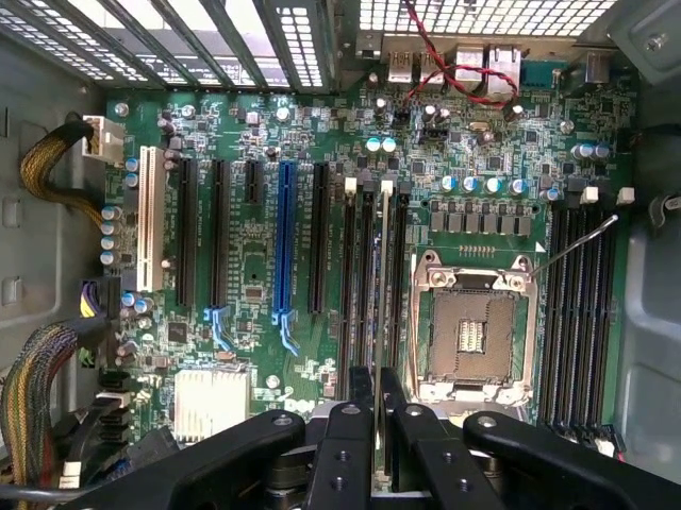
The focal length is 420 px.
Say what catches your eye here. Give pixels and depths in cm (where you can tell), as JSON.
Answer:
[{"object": "empty CPU socket", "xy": [472, 330], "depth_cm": 25.5}, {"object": "ram", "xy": [380, 319]}]

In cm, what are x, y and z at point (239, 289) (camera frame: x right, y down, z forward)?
(-6.2, 1.8, 26.1)

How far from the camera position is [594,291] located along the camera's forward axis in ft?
0.821

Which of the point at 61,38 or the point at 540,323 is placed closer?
the point at 61,38

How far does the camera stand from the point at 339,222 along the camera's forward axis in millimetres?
256

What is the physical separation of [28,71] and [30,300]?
11.5cm

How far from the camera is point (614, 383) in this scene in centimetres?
25.3

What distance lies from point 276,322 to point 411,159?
0.414ft

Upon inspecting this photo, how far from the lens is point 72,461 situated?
219mm

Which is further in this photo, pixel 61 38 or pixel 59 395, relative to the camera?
pixel 59 395

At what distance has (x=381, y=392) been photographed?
0.431 ft

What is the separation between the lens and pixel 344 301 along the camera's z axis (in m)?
0.256

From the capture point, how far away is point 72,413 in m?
0.261

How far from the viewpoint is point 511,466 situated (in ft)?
0.316

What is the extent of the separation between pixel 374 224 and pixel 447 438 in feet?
0.549

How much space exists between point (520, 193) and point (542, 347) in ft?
0.313

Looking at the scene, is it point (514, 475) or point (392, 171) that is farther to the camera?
point (392, 171)

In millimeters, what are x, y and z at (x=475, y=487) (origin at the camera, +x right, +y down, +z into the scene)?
(24, 41, 74)
